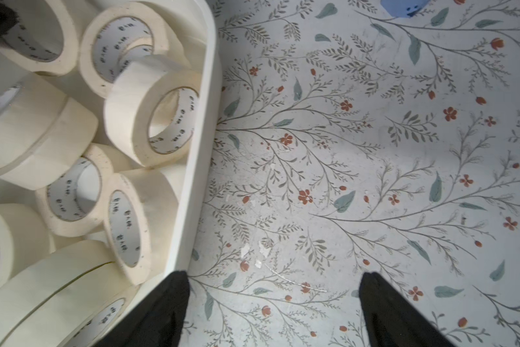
<question>If the tape roll at <128, 33> slid into the topmost roll at <38, 44>, which way would the topmost roll at <38, 44> get knocked from the camera's view, left or right?
[A] right
[B] left</question>
<answer>B</answer>
<question>If the tape roll at <128, 33> were exchanged with the topmost roll at <38, 44>, would the tape roll at <128, 33> have to travel rightward in the camera's view?
[A] no
[B] yes</question>
<answer>A</answer>
